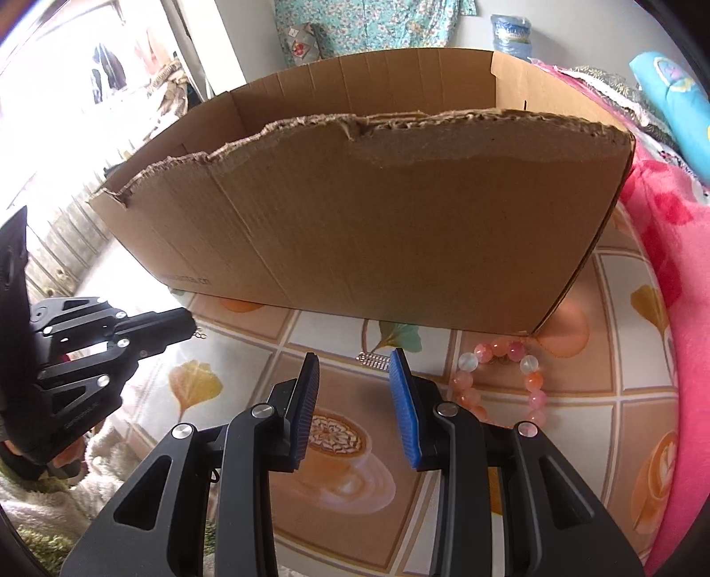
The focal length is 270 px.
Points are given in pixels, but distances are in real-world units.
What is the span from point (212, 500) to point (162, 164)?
0.557ft

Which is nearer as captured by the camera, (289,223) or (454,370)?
(289,223)

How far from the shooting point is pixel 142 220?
0.122 metres

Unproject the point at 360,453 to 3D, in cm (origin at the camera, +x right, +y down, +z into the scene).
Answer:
(0.4, 7.5, 11.3)

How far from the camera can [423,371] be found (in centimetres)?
13.1

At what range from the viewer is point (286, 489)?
0.107 m

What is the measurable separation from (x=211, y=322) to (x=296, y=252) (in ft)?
0.354

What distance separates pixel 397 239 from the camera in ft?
0.306

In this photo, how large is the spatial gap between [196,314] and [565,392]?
0.245 metres

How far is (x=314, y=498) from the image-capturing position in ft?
0.338

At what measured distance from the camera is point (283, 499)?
104 mm

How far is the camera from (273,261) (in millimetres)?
126

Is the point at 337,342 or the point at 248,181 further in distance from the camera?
the point at 337,342

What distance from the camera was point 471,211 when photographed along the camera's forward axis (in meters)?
0.074

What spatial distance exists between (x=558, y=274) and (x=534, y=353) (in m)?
0.054

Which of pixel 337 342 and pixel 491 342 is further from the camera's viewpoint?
pixel 337 342

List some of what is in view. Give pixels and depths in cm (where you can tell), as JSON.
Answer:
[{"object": "cloth", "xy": [577, 408]}, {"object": "clasp", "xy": [375, 360], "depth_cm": 13.9}]

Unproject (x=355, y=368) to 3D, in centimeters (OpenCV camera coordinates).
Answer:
(0.2, 3.9, 13.9)
